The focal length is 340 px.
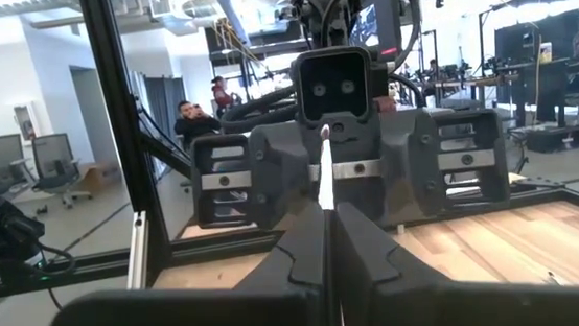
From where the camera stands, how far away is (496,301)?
0.115ft

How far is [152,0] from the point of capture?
4.563 metres

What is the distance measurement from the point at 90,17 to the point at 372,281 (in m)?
0.570

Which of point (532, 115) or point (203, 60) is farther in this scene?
point (203, 60)

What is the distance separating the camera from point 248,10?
470.0cm

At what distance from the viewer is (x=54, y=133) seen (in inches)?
169.69

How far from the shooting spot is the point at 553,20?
3813 millimetres

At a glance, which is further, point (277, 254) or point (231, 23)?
point (231, 23)

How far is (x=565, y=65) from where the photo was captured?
11.881 ft

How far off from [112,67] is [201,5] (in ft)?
15.472

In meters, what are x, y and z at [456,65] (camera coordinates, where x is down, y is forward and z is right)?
(-1.317, 4.508, 2.249)

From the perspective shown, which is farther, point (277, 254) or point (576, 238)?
point (576, 238)

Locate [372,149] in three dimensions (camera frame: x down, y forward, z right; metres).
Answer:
(-0.008, 0.196, 0.048)

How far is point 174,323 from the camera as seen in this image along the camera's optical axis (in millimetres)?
35

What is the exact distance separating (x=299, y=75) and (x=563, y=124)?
4595 millimetres

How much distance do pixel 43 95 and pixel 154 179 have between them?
187.84 inches

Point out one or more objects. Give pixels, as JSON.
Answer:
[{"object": "makeup brush", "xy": [326, 171]}]

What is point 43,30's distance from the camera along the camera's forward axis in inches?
172.38
